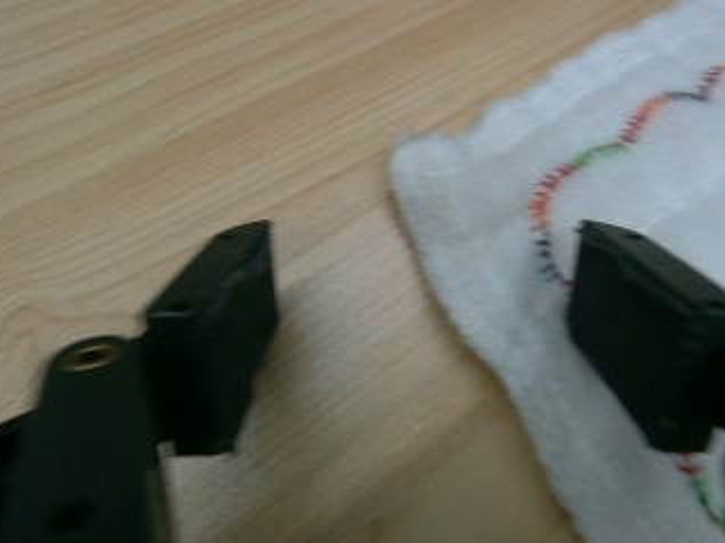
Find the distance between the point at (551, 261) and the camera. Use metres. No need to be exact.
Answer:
0.11 m
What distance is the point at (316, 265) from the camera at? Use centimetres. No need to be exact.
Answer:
11 cm
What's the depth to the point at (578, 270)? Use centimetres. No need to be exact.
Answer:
9 cm
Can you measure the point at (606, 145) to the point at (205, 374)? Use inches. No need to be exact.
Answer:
4 in
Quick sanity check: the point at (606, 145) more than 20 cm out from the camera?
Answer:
no
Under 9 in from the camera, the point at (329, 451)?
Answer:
yes
